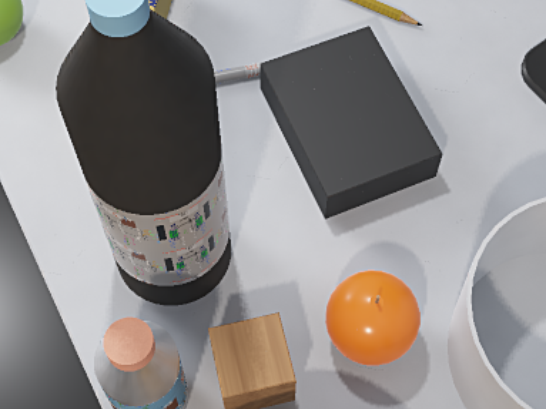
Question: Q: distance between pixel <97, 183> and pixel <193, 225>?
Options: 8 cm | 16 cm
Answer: 8 cm

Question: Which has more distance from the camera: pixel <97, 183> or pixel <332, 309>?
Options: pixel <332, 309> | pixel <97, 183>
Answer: pixel <332, 309>

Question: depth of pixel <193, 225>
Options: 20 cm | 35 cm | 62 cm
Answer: 62 cm

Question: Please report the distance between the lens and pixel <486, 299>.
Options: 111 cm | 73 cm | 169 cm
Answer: 73 cm

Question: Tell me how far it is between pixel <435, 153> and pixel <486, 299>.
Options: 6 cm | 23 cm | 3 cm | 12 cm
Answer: 12 cm

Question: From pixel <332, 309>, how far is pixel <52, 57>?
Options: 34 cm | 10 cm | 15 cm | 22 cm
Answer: 34 cm

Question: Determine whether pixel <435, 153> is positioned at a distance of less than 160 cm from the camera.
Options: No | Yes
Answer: Yes

